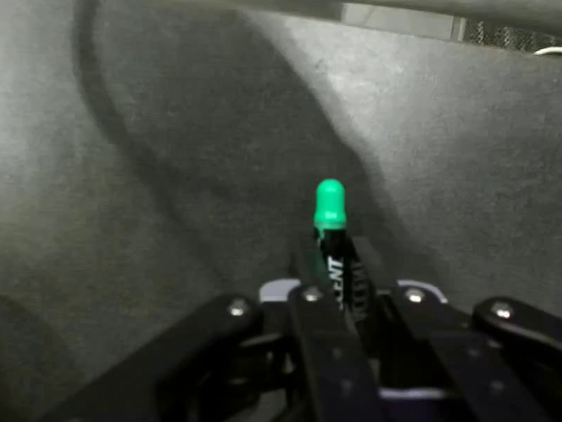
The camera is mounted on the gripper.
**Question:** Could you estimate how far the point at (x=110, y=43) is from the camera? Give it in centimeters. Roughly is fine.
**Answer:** 17 centimeters

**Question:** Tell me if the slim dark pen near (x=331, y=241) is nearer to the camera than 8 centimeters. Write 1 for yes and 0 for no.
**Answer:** 0

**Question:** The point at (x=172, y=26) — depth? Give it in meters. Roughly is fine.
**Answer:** 0.17 meters

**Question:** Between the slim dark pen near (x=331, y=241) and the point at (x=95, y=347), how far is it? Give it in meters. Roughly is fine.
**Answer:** 0.09 meters

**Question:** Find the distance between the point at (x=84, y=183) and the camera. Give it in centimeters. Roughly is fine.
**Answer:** 17 centimeters

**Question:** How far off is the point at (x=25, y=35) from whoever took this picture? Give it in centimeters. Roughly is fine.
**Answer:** 16 centimeters

